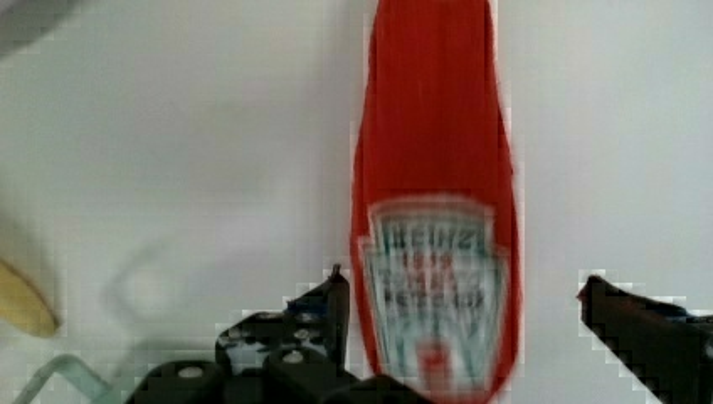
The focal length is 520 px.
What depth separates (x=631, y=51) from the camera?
20.9cm

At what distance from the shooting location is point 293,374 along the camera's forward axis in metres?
0.099

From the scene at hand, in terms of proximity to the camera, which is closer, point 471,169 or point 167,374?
point 167,374

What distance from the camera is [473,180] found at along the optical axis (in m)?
0.185

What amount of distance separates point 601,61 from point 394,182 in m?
0.100

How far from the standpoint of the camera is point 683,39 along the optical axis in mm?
206

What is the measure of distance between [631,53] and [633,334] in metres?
0.121

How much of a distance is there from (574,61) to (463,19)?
54 mm

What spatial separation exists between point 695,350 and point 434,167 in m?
0.096

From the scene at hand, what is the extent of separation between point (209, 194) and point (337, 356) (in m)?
0.129

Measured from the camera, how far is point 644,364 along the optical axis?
0.135 meters

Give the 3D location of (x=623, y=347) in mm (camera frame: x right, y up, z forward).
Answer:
(73, -42, 147)

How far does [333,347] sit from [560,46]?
6.21 inches

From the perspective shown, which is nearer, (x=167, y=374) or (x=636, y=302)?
(x=167, y=374)

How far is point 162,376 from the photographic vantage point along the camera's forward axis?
0.324 ft

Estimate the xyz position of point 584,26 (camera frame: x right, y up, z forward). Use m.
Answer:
(0.088, 0.069, 0.209)

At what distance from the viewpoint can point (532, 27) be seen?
0.685 ft

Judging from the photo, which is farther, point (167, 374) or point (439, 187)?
point (439, 187)

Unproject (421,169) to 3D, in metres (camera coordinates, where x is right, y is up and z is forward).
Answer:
(0.021, 0.010, 0.186)

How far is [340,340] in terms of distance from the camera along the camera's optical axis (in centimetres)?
12.2

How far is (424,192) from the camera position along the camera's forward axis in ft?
0.607
